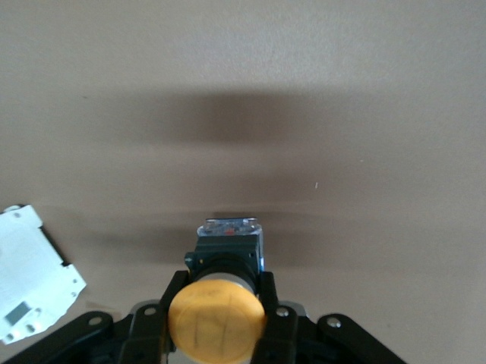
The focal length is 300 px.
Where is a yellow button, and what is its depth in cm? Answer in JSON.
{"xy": [216, 318], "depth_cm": 11.2}
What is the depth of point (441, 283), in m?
0.201
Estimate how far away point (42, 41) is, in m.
0.168
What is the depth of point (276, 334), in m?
0.103
